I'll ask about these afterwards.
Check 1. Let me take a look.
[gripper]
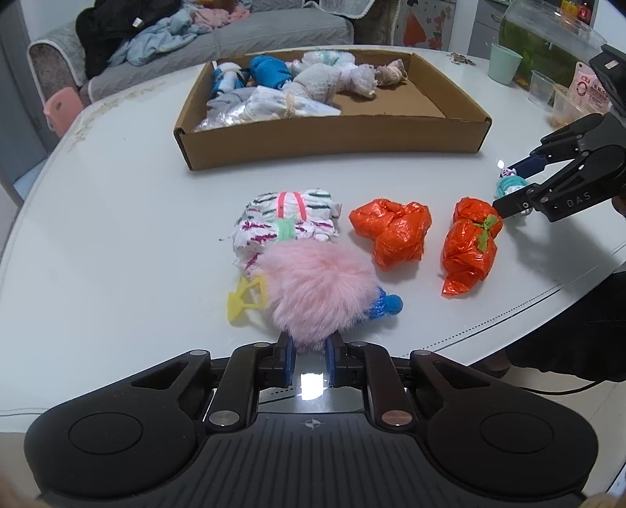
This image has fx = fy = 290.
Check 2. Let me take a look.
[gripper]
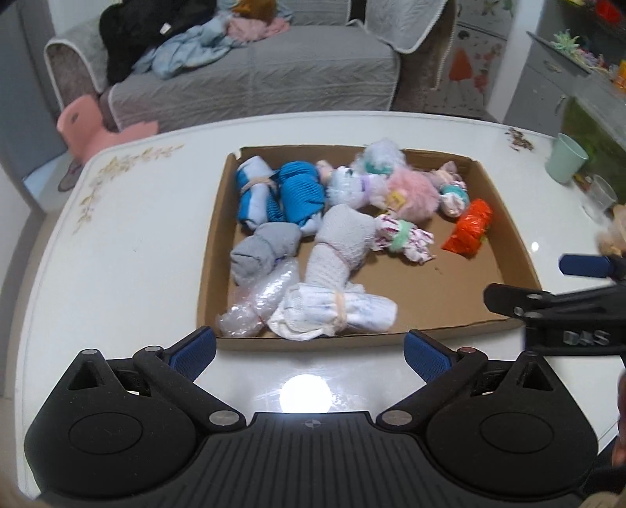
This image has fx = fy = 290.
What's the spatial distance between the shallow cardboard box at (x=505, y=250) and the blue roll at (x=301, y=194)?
239mm
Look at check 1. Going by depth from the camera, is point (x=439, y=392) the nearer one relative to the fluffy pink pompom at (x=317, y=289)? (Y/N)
Y
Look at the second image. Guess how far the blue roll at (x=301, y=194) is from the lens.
290mm
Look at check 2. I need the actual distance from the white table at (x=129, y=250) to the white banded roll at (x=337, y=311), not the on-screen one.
260mm
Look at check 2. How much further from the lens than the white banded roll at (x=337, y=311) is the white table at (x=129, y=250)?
87mm
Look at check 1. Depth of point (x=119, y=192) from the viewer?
255mm
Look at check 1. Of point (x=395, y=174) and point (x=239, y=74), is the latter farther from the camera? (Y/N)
Y
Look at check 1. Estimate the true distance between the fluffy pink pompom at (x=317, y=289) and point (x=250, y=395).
75mm
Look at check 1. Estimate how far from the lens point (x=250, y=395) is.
71mm
